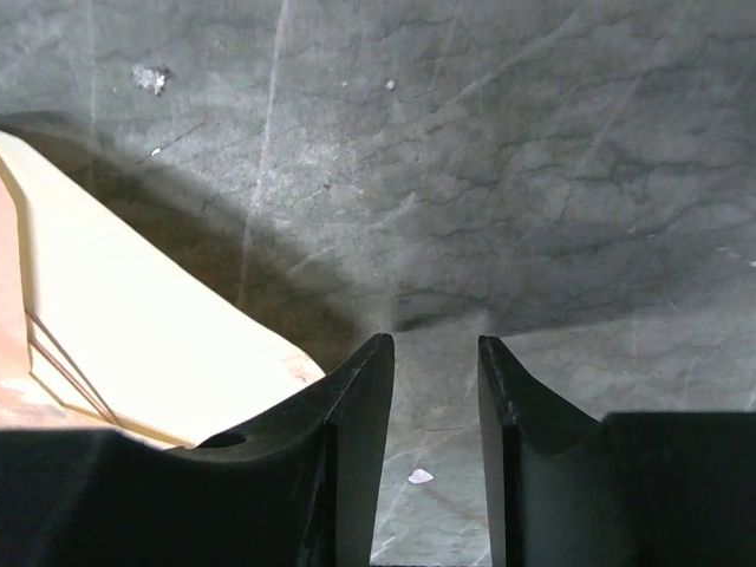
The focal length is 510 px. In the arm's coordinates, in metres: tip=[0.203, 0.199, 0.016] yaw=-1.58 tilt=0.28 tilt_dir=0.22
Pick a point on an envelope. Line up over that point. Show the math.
Envelope: pixel (97, 341)
Where the gripper would land: (439, 325)
Error right in the image ≈ -0.111 m
Error up in the image ≈ -0.008 m
Image right, in the arm's axes = (cos(yaw), sin(yaw)) = (cos(-1.58), sin(-1.58)) = (-0.009, -1.000)
Image up, in the arm's axes = (-sin(yaw), cos(yaw)) = (1.000, -0.009)
Move = error right × image right + error up × image up = -0.111 × (-0.009, -1.000) + (-0.008) × (1.000, -0.009) = (-0.007, 0.111) m
Goal = tip + move = (0.203, 0.199) + (-0.007, 0.111) = (0.196, 0.310) m
Length of the move = √((-0.007)² + 0.111²) = 0.111 m
Lined up before moving (within 0.02 m)? 0.111 ≥ 0.02, so no
